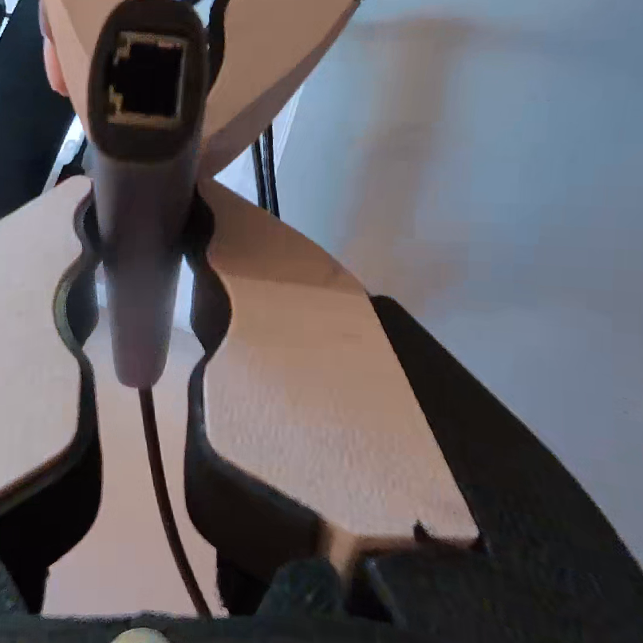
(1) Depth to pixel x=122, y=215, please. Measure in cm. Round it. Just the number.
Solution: 9
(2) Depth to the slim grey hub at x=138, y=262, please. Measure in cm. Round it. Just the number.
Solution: 11
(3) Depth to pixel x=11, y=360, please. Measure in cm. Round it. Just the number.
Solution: 8
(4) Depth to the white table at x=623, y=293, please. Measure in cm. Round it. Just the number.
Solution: 27
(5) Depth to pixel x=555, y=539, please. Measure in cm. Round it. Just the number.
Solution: 8
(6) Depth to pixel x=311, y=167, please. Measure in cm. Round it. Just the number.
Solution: 32
